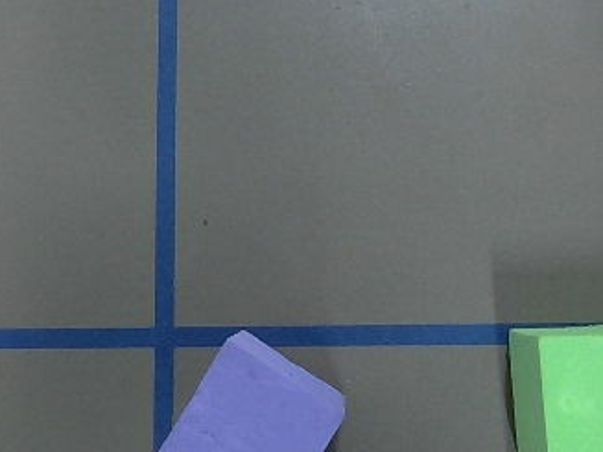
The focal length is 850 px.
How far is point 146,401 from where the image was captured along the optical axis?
1.401 ft

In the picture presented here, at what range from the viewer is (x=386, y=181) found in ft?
1.41

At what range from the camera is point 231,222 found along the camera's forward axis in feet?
1.41

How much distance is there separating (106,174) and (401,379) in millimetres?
180

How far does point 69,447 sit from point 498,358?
215 mm

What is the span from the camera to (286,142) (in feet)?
1.42

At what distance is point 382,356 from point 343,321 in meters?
0.03

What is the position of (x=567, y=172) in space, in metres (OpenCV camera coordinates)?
(0.130, -0.027, 0.425)

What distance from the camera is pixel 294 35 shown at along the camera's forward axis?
435mm

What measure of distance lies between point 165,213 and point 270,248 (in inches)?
2.23

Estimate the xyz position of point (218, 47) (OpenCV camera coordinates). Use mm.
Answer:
(-43, -93, 436)

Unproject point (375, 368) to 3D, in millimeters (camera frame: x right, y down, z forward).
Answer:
(35, 69, 424)

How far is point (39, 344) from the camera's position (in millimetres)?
431

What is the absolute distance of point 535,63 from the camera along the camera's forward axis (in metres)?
0.43

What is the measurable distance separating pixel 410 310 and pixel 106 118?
183 millimetres

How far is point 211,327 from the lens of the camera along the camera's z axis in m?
0.43

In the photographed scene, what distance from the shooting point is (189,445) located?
36.7 cm

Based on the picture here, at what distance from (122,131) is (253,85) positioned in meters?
0.07
